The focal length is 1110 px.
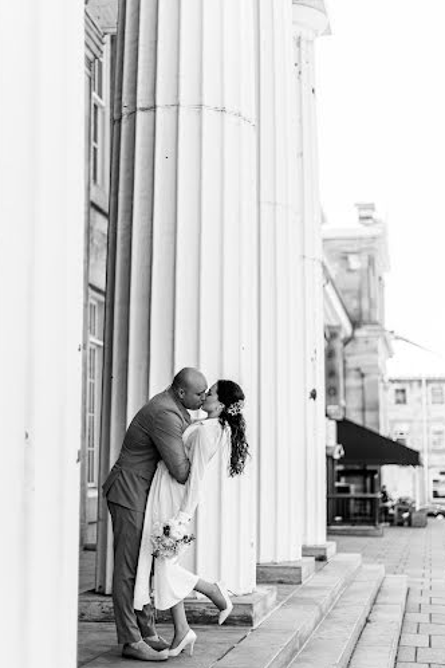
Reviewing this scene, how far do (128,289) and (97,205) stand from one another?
967 centimetres

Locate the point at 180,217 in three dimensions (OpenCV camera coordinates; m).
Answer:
(-0.28, -0.77, 7.32)

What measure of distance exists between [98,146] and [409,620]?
9.77 meters

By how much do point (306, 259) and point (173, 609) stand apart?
307 inches

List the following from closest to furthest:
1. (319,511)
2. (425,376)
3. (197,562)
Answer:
(197,562) → (319,511) → (425,376)

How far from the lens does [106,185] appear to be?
17550 mm

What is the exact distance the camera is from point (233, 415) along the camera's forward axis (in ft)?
19.5

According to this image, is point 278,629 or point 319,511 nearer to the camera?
point 278,629

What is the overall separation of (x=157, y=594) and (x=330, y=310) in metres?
30.7

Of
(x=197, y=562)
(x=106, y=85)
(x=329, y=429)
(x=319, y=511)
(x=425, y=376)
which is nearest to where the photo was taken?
(x=197, y=562)

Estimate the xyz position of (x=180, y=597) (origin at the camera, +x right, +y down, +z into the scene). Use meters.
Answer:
(-0.22, 1.38, 5.79)

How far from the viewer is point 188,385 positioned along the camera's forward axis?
594cm

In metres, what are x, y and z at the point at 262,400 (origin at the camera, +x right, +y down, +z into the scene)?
(0.35, 0.59, 9.82)

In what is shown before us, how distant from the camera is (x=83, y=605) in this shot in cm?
722

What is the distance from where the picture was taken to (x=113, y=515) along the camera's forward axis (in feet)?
19.8

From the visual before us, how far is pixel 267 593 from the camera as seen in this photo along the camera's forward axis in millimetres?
7638

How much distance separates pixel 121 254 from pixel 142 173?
0.57 metres

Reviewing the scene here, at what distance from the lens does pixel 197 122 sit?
7476 millimetres

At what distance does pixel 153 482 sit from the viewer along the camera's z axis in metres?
5.95

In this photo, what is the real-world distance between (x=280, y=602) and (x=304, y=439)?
14.4ft

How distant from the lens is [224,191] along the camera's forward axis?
7379 mm

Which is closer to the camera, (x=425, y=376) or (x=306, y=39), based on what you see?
(x=306, y=39)

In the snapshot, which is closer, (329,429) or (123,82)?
(123,82)
